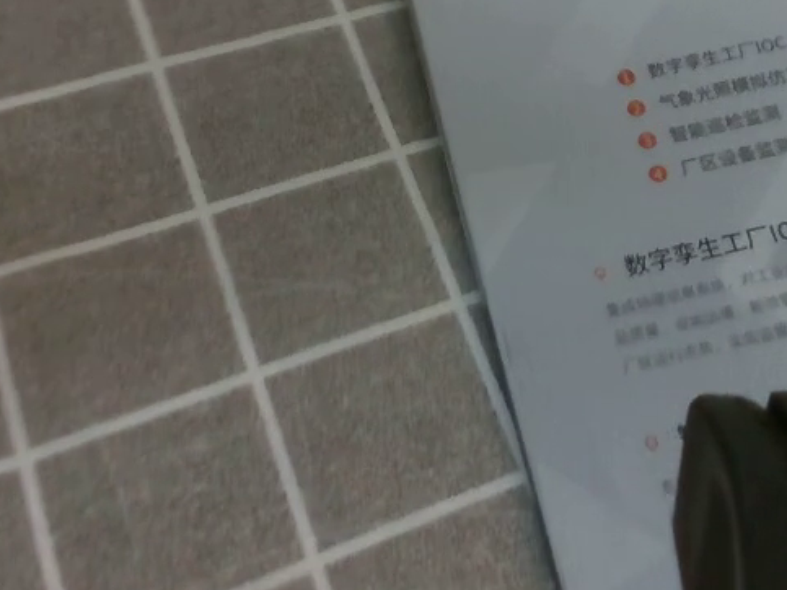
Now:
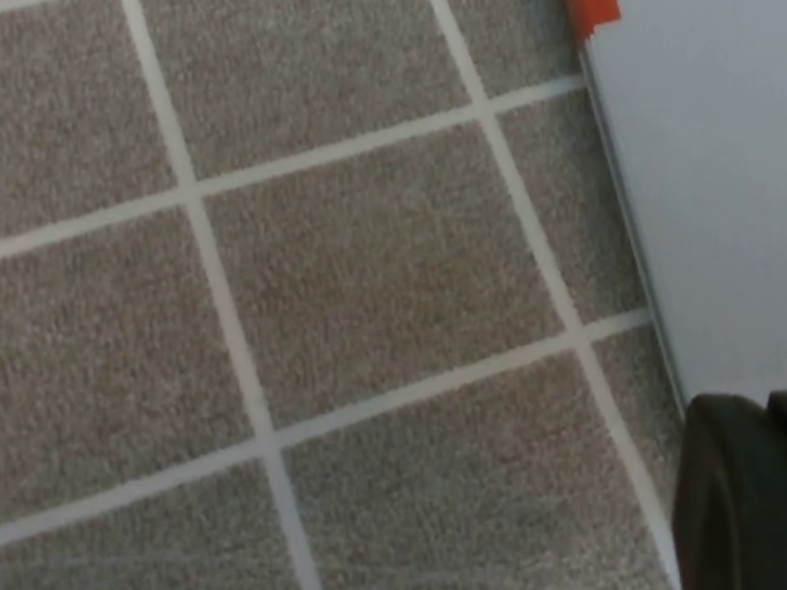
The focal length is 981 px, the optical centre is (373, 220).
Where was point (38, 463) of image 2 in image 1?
[61, 217]
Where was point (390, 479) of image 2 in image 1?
[276, 231]
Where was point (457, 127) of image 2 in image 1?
[327, 30]
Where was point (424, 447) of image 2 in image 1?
[298, 214]
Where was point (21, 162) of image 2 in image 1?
[49, 45]
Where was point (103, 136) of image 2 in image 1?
[100, 30]
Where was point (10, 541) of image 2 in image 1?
[44, 258]
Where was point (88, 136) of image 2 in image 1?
[91, 30]
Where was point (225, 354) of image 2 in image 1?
[176, 159]
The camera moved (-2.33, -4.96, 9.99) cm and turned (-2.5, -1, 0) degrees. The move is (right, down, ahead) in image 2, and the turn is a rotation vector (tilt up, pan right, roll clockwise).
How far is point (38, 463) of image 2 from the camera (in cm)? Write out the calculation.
Same point in image 1: (61, 217)
Lens distortion: small
Without the rotation = (61, 217) rotated by (2.5, 1, 0) degrees = (79, 174)
Parallax in y = 174 - 463 = -289 px
Pixels from centre = 174 - 220 = -46 px
Depth = (focal length · move down - pixels from centre · move ahead) / parallax = (981 · (-4.96) - (-46) · 9.99) / (-289) = (-4865.76 - (-459.54)) / (-289) = -4406.22 / (-289) = 15.2 cm
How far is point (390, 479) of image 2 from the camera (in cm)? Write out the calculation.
Same point in image 1: (276, 231)
Lens distortion: small
Without the rotation = (276, 231) rotated by (2.5, 1, 0) degrees = (293, 188)
Parallax in y = 188 - 479 = -291 px
Pixels from centre = 188 - 220 = -32 px
Depth = (focal length · move down - pixels from centre · move ahead) / parallax = (981 · (-4.96) - (-32) · 9.99) / (-291) = (-4865.76 - (-319.68)) / (-291) = -4546.08 / (-291) = 15.6 cm
